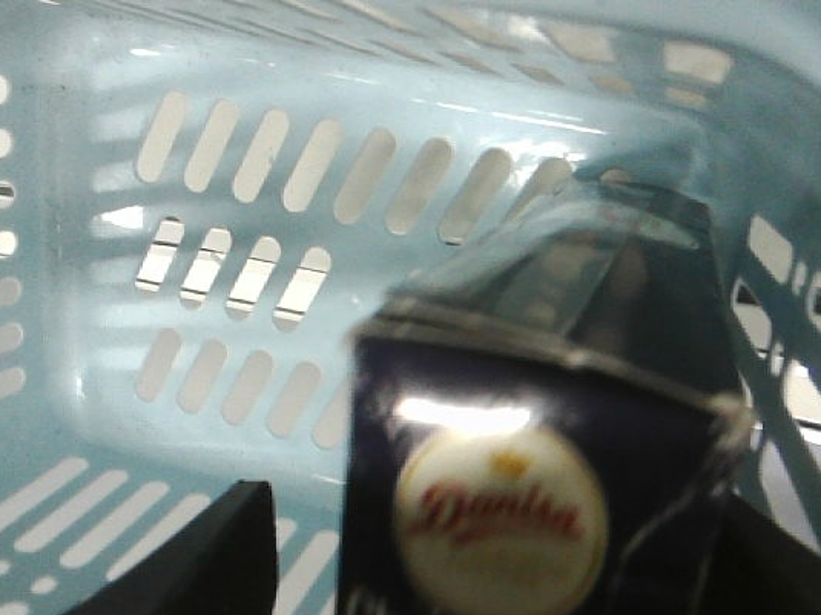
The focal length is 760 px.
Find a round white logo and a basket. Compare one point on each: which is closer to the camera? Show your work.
Round white logo: at (501, 517), depth ≈ 7.6 cm
Basket: at (214, 177), depth ≈ 23.7 cm
Compare the depths: 7.6 < 23.7
Answer: round white logo
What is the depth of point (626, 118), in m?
0.203
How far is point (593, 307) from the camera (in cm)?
8.5
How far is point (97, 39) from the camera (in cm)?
23.4
